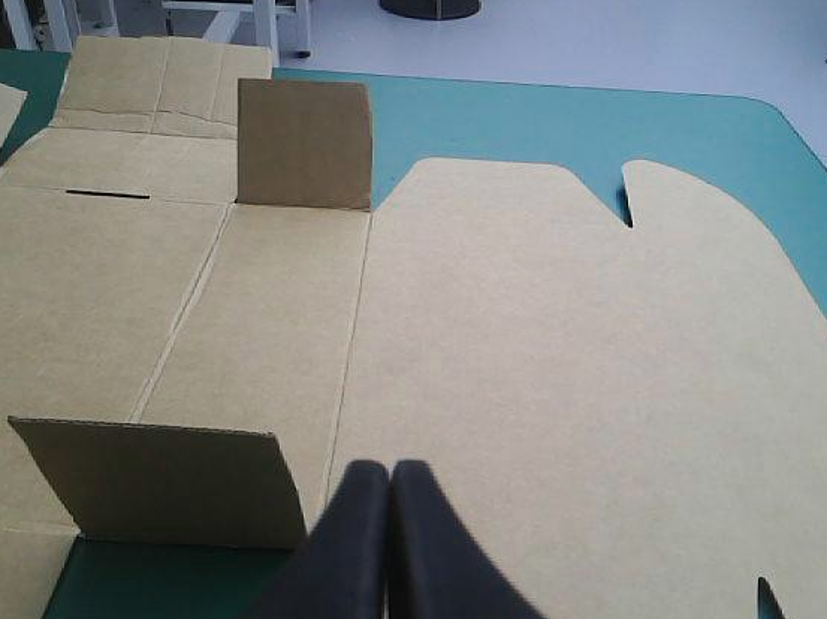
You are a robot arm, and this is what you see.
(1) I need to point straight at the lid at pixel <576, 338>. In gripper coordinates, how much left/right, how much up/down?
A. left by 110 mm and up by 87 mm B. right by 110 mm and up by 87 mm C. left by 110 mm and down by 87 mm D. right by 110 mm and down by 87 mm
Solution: D
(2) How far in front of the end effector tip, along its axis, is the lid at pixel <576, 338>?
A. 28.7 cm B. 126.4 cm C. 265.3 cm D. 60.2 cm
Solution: A
